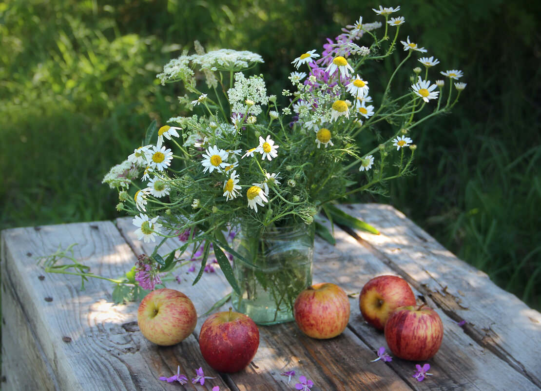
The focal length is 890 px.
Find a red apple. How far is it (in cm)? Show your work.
Location: (229, 341)
Opposite edges: (222, 371), (235, 312)
Size in pixels = √((235 − 222)² + (371 − 312)²) = 60 px
Real size ≈ 7.1 cm
Distance = focal length × real size ÷ size in pixels = 890 × 7.1 ÷ 60 = 105.3 cm
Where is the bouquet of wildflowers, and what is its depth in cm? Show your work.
Location: (277, 138)
Opposite edges: (120, 209), (458, 71)
Size in pixels = √((458 − 120)² + (209 − 71)²) = 365 px
Real size ≈ 43.4 cm
Distance = focal length × real size ÷ size in pixels = 890 × 43.4 ÷ 365 = 105.8 cm
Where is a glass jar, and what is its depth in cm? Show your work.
Location: (272, 271)
Opposite edges: (255, 321), (289, 226)
Size in pixels = √((289 − 255)² + (321 − 226)²) = 101 px
Real size ≈ 12.9 cm
Distance = focal length × real size ÷ size in pixels = 890 × 12.9 ÷ 101 = 113.7 cm
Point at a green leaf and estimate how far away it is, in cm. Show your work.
Location: (228, 249)
Opposite edges: (200, 235), (257, 267)
Size in pixels = √((257 − 200)² + (267 − 235)²) = 65 px
Real size ≈ 7.6 cm
Distance = focal length × real size ÷ size in pixels = 890 × 7.6 ÷ 65 = 104.1 cm
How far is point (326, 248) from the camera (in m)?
1.377
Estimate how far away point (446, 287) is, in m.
1.244
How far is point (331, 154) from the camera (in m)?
1.051
